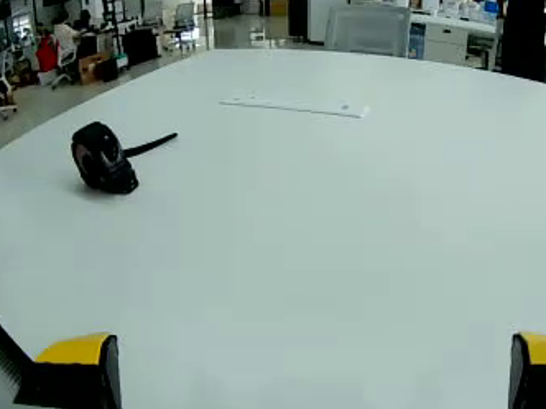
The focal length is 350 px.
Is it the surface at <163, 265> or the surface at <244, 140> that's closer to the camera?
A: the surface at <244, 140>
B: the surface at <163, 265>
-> B
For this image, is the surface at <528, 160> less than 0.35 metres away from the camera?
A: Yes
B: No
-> B
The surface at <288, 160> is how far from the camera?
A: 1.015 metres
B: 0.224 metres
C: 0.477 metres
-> C
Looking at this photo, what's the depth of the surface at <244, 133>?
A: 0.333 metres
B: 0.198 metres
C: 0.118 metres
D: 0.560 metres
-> D
